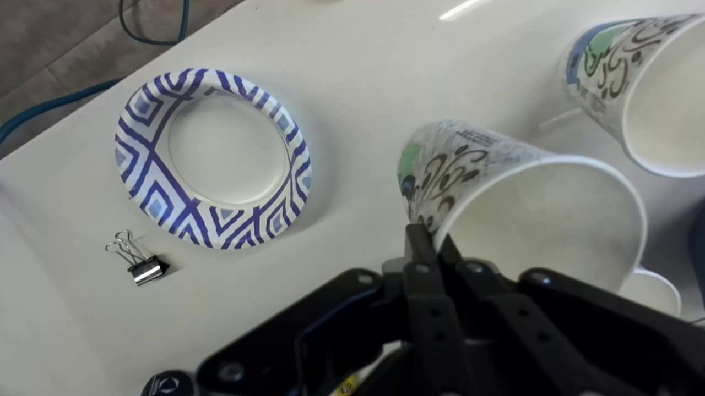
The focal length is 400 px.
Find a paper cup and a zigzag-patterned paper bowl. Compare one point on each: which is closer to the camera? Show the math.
Paper cup: at (535, 208), depth ≈ 18.9 cm
Zigzag-patterned paper bowl: at (221, 226), depth ≈ 35.2 cm
Comparison: 18.9 < 35.2
Closer to the camera: paper cup
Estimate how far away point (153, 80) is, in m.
0.282
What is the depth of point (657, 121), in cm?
27.0
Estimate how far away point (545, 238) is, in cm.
18.9
